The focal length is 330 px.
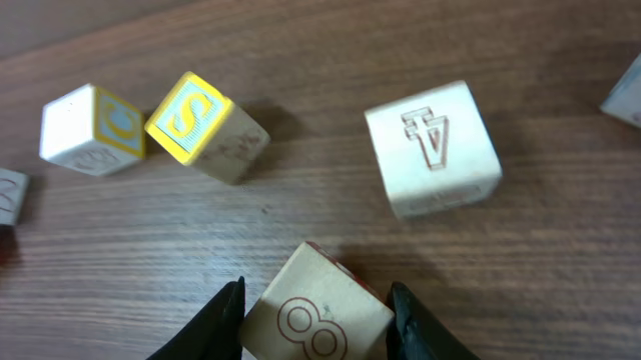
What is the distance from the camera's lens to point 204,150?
120 mm

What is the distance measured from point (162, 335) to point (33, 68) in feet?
0.701

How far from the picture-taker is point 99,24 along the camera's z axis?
0.696 ft

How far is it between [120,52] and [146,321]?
6.24 inches

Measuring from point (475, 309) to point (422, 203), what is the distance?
0.127 ft

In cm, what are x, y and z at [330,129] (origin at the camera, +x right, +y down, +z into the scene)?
(0.5, -2.1, 13.8)

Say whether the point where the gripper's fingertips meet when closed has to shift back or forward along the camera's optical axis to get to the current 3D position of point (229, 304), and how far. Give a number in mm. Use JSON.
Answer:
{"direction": "back", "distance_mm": 17}

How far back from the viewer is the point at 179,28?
186 mm

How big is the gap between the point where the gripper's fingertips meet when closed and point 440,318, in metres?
0.043

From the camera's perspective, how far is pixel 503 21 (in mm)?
128

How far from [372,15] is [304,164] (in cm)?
7.6

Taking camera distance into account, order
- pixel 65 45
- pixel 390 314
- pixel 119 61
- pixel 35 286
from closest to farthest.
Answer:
pixel 390 314 < pixel 35 286 < pixel 119 61 < pixel 65 45

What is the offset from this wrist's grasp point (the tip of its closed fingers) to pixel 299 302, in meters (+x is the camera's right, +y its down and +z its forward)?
(-0.004, -0.004, -0.013)

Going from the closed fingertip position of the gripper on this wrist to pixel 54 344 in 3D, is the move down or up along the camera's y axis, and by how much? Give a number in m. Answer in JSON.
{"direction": "down", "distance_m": 0.042}

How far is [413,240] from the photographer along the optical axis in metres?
0.115

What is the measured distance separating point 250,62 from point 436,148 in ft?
0.360

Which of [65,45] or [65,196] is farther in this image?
[65,45]

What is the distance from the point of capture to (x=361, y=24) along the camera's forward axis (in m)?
0.148

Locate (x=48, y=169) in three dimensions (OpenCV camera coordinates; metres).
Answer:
(-0.156, -0.006, 0.187)

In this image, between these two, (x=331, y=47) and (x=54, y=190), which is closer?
(x=331, y=47)

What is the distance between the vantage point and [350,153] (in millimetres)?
132

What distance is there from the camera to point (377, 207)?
122mm

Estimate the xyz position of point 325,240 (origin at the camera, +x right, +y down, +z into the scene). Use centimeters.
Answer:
(0.3, 2.3, 12.5)

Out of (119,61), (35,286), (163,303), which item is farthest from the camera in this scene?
(119,61)

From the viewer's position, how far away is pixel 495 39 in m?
0.126

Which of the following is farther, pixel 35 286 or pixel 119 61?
pixel 119 61
